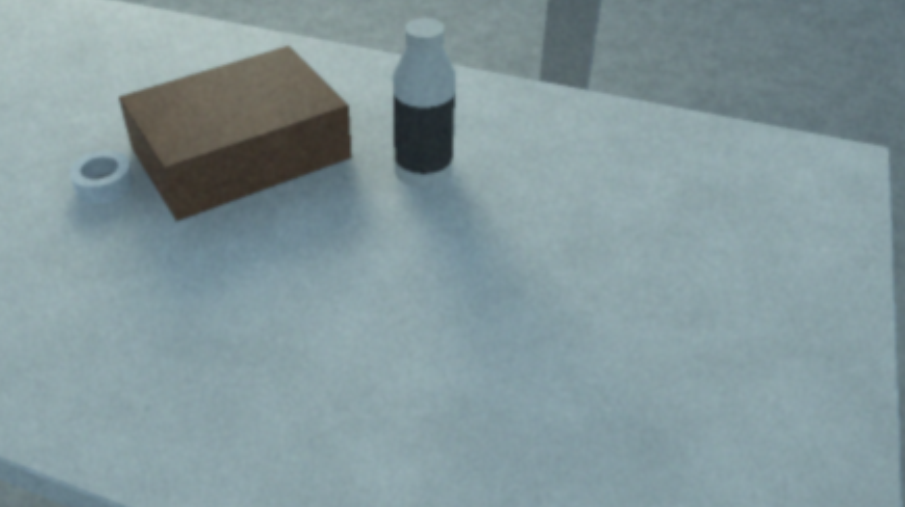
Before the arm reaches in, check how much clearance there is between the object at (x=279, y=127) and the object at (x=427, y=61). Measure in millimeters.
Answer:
39
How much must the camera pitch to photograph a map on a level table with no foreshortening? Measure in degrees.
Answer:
47
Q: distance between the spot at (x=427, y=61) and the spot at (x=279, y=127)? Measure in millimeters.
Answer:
134
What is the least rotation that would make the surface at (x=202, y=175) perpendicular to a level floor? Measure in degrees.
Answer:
0
